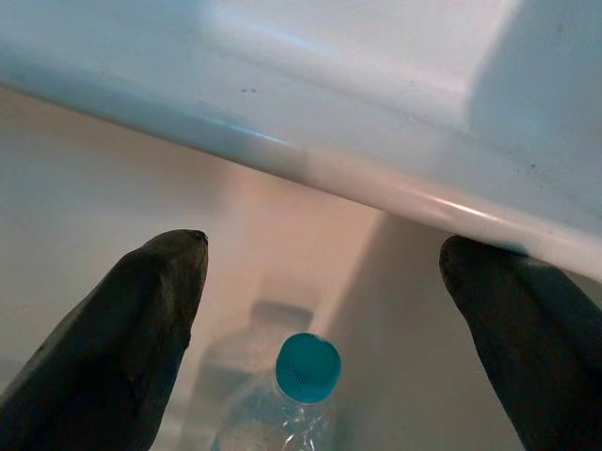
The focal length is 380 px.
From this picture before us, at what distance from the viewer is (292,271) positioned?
0.181 meters

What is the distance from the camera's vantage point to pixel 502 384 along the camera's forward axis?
0.073 m

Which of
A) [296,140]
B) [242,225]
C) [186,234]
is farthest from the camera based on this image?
[242,225]

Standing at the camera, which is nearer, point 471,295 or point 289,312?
point 471,295

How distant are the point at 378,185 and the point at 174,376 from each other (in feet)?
0.189

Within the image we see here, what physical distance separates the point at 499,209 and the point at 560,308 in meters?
0.020

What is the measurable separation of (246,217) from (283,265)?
0.031m

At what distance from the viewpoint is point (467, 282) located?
0.262ft

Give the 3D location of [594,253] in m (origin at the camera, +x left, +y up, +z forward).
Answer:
(-0.057, -0.005, 0.073)

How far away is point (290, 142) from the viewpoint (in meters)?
0.062

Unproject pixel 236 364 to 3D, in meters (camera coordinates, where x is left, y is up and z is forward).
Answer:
(0.035, -0.077, 0.211)

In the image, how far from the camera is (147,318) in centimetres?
6.4

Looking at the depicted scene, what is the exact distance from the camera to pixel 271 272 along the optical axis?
0.598ft

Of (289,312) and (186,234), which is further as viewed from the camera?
(289,312)

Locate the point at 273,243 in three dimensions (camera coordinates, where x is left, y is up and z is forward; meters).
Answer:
(0.012, -0.008, 0.173)

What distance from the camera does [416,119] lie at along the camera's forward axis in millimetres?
122

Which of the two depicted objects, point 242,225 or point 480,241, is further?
point 242,225

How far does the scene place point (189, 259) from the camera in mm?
84

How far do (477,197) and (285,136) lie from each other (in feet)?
0.128

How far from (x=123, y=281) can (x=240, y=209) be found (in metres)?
0.098

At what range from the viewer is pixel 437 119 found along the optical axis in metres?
0.135

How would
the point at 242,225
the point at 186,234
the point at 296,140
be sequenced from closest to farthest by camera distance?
the point at 296,140 → the point at 186,234 → the point at 242,225
